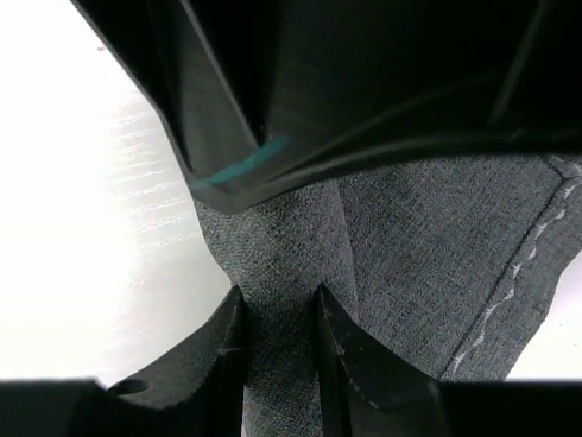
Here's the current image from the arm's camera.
The dark grey fabric napkin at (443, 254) sits 0.068 meters from the gripper's fingertips.
